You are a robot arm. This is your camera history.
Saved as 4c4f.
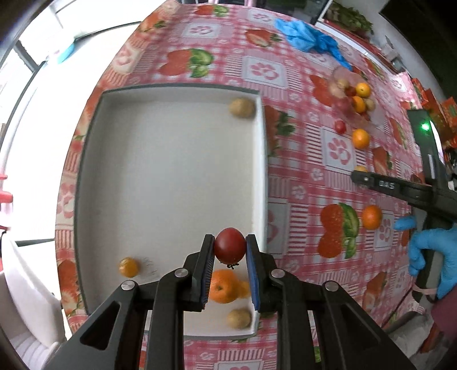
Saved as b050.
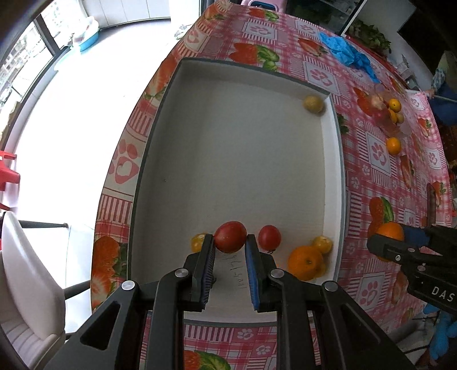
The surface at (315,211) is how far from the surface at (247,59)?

26.6 centimetres.

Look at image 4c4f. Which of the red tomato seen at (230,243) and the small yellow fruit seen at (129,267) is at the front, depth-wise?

The red tomato.

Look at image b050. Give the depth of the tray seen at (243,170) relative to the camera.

19.5 centimetres.

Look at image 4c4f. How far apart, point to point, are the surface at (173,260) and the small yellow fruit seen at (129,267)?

5.4 centimetres.

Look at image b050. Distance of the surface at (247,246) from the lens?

11.1 centimetres.

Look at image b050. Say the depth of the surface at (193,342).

15.7 centimetres.

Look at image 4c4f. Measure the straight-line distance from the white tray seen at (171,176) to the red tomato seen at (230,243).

12.5 centimetres.

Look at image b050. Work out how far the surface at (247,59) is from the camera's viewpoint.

23.5 centimetres.

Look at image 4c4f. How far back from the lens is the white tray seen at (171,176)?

19.9 centimetres.

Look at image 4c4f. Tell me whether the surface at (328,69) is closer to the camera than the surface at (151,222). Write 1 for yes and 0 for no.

0

